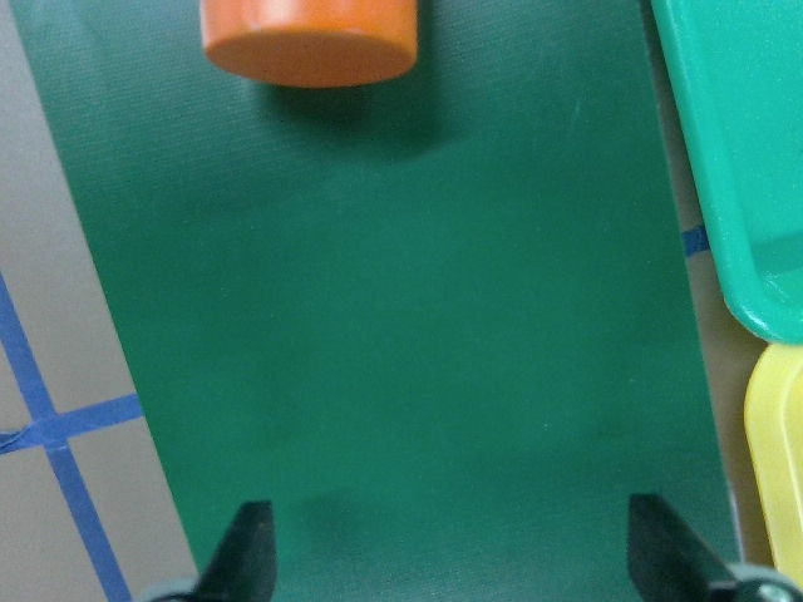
Query: With axes x right, y down, z forward, give the vector in centimetres that goes from the camera to the orange cylinder.
Result: (-2.4, -5.2, 11.7)
